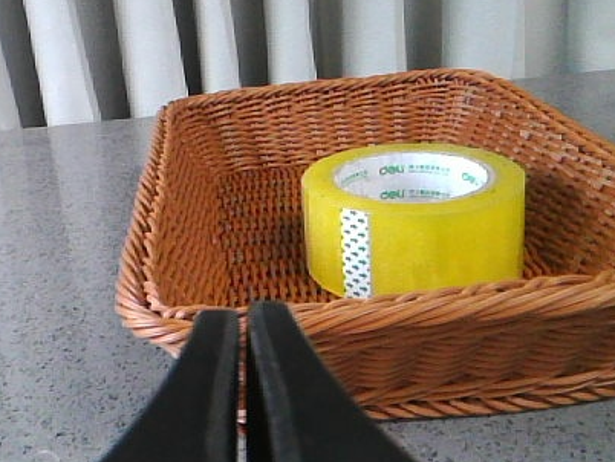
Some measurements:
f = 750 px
Query: Does the surface at <508, 23> fall at a range of less than 100 centimetres from the camera? Yes or no?
Result: Yes.
Query: What distance separates the surface at <104, 107> from the camera? I need it in cm.
Result: Around 74.9 centimetres.
Query: Distance from the surface at <565, 124> to the surface at <89, 392>? I need it in cm.
Result: Around 28.7 centimetres.
Query: Estimate the distance between the camera and the surface at <565, 124>. I need it in cm.
Result: Around 42.7 centimetres.
Query: Need depth of the surface at <312, 337> from the camera. I need it in cm.
Result: Around 25.3 centimetres.
Query: What's the z-distance of the surface at <601, 98> from the camera? I need it in cm.
Result: Around 69.7 centimetres.
Query: Which sits in front relative to the camera, the surface at <89, 392> or the surface at <493, 161>?
Result: The surface at <89, 392>.
